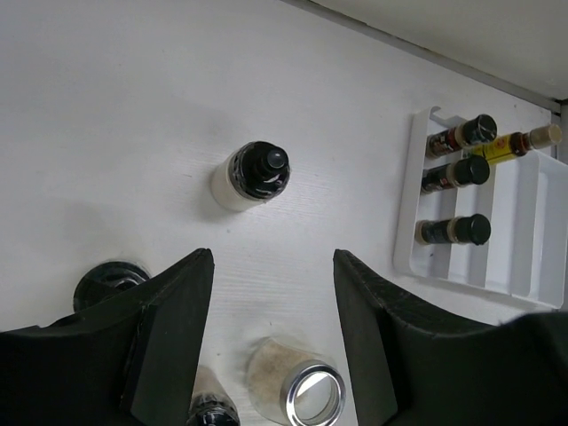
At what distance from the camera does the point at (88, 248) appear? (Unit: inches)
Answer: Estimated at 15 inches.
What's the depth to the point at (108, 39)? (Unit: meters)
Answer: Roughly 0.39 meters from the viewpoint.
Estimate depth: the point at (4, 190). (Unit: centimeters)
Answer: Roughly 34 centimeters.
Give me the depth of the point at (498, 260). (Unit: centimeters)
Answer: I'd say 60 centimeters.
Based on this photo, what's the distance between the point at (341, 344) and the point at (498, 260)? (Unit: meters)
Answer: Close to 0.34 meters.
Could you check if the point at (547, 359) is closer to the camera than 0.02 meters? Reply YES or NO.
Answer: NO
